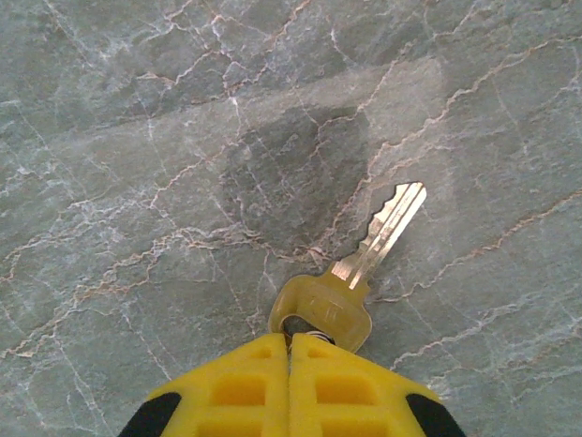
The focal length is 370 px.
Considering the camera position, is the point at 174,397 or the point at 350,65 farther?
the point at 350,65

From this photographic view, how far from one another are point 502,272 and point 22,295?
12.6 centimetres

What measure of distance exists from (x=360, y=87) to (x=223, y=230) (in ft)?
0.157

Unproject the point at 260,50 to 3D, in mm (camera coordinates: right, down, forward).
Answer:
(-7, -39, 85)

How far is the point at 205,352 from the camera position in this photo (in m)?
0.099

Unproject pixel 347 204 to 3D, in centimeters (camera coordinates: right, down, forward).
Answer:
(1.4, -0.3, 9.0)

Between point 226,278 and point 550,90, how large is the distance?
9.0cm

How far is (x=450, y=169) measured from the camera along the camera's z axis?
88 millimetres

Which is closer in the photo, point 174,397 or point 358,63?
point 174,397

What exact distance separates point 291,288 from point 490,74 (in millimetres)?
70

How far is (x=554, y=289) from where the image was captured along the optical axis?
0.093 m

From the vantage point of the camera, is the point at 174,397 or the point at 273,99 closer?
the point at 174,397

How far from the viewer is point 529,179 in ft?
0.289

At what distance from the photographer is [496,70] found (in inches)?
3.31

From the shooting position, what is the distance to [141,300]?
0.097m

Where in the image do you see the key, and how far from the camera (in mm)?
[326, 307], 93 mm

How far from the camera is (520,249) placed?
91 millimetres

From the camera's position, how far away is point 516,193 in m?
0.089
